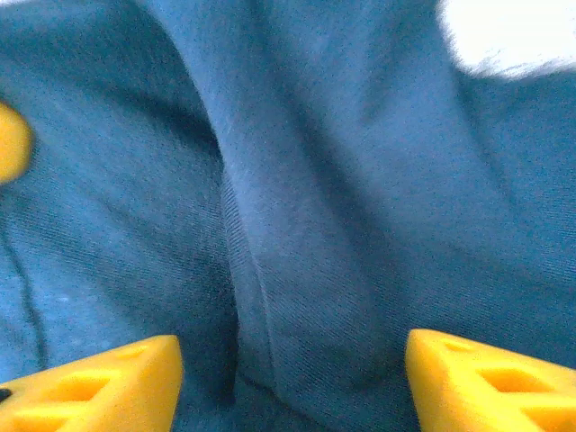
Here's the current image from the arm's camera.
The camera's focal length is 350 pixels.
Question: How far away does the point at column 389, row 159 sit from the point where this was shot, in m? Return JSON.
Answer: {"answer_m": 0.09}

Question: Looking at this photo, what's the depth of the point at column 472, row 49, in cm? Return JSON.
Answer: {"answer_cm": 10}

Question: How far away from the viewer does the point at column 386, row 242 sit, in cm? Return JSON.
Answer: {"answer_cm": 10}

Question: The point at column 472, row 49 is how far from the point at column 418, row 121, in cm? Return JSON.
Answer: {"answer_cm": 3}

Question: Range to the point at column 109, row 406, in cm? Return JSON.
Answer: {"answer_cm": 6}

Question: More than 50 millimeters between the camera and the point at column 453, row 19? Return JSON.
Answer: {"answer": true}

